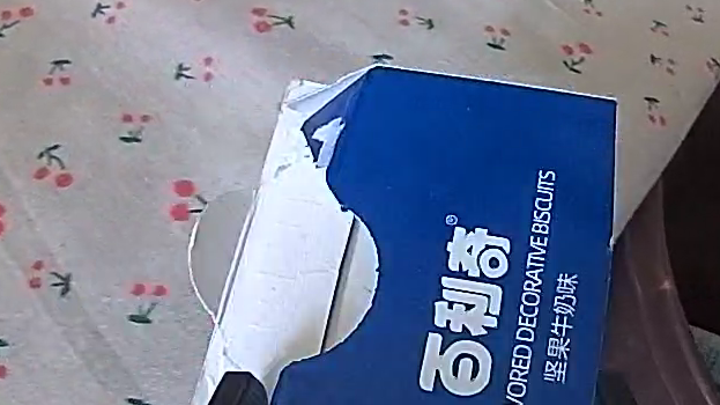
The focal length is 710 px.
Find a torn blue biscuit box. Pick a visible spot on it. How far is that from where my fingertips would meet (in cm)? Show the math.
Where the fingertips would meet: at (425, 391), depth ≈ 13.1 cm
Torn blue biscuit box: at (418, 274), depth ≈ 11.0 cm
Ahead = object depth - fingertip depth = 11.0 - 13.1 = -2.1 cm
Right of the fingertips ≈ -0.1 cm
Down from the fingertips ≈ -2.4 cm
Distance = √(ahead² + right² + down²) = √((-2.1)² + (-0.1)² + (-2.4)²) = 3.2 cm
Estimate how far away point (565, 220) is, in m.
0.113
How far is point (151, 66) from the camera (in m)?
0.223
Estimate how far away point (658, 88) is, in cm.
26.5
